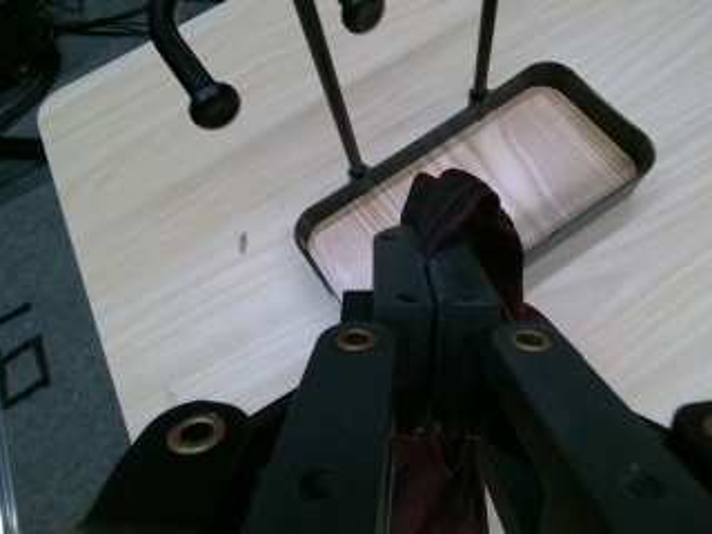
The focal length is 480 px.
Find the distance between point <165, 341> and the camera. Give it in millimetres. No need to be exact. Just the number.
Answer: 316
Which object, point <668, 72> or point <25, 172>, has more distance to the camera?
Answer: point <25, 172>
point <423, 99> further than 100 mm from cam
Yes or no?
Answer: Yes.
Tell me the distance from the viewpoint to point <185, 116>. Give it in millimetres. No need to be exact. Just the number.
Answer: 381
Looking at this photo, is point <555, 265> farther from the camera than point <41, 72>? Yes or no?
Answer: No.
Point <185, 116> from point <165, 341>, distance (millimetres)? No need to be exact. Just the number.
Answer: 177
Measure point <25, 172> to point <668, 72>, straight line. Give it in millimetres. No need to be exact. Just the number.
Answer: 1438
